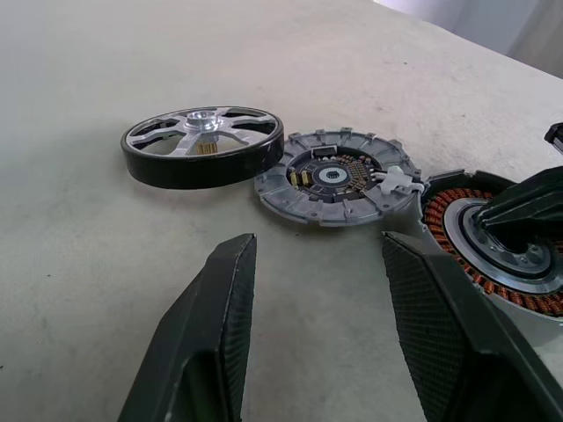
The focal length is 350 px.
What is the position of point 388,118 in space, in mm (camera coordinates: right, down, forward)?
(89, -79, 288)

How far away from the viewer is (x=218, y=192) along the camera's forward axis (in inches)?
7.47

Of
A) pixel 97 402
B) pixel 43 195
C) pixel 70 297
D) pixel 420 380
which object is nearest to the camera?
pixel 420 380

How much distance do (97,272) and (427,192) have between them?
161 mm

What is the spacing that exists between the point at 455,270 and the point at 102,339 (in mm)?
118

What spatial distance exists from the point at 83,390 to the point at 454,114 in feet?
1.094

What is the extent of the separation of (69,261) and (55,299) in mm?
18

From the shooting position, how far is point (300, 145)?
0.701 feet

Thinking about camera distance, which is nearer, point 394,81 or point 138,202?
point 138,202

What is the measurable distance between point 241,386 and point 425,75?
39.0 cm

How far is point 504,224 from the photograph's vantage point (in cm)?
16.2

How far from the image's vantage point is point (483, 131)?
11.68 inches

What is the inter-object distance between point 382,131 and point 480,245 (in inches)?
5.31

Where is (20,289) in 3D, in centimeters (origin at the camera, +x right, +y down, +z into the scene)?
(-10.0, 2.9, 13.2)

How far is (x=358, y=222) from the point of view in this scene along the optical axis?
0.165m

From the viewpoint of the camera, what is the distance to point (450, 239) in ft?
0.544

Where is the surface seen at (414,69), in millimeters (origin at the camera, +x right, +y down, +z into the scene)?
(147, -159, 380)

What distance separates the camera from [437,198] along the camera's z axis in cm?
18.3

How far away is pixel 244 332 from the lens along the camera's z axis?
80 millimetres

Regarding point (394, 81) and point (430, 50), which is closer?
point (394, 81)

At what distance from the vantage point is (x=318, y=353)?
0.132 metres

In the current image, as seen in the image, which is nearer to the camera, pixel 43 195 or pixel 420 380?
pixel 420 380

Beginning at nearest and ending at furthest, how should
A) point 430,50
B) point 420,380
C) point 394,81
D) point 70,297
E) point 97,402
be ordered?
point 420,380, point 97,402, point 70,297, point 394,81, point 430,50
